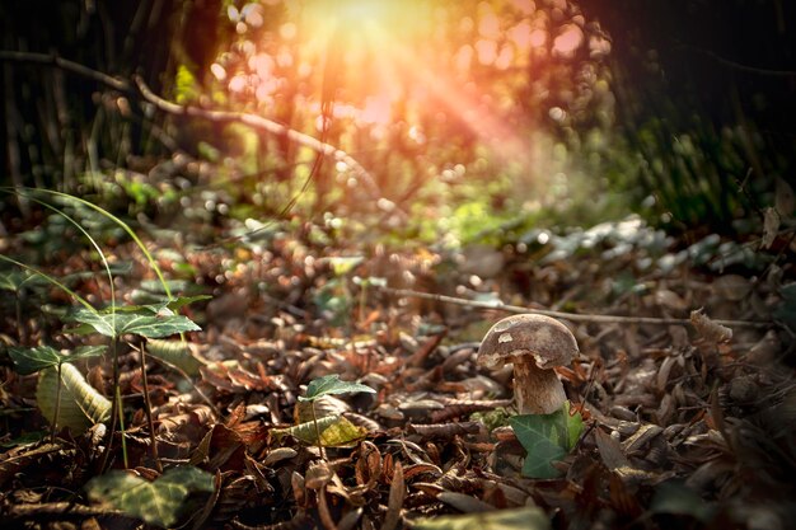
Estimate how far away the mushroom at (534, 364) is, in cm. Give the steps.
Opposite edges: (476, 355), (579, 355)
True size ≈ 8.1 cm
Size in pixels = 579 - 476 = 103 px
Focal length ≈ 640 px
Distance from the camera = focal length × true size / size in pixels = 640 × 8.1 / 103 = 50.3 cm
